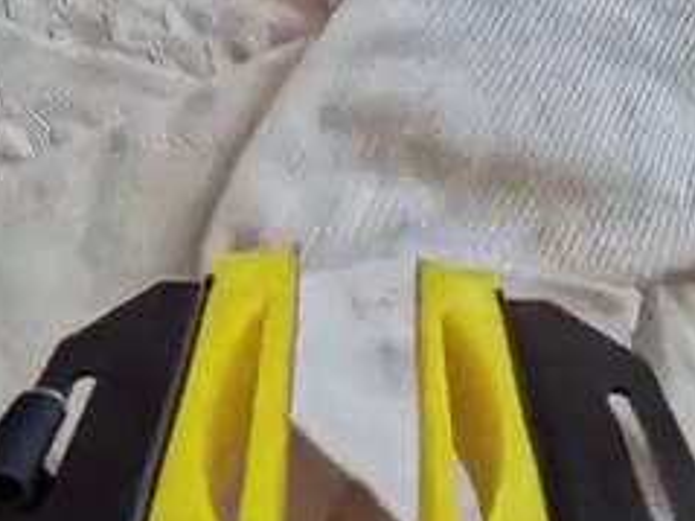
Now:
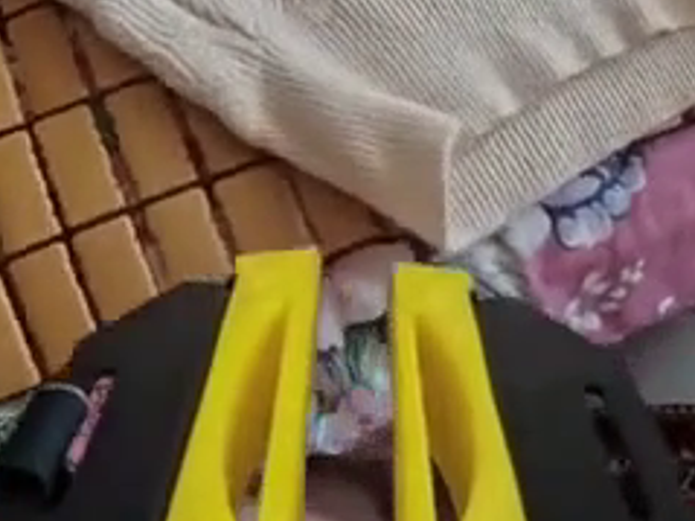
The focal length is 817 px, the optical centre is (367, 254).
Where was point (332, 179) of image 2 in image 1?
out of view
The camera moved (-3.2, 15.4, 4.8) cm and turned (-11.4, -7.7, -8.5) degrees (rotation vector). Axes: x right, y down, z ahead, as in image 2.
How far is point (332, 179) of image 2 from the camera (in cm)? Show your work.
Match in image 1: out of view, so can't triangulate
Depth by eye ≈ 26.3 cm
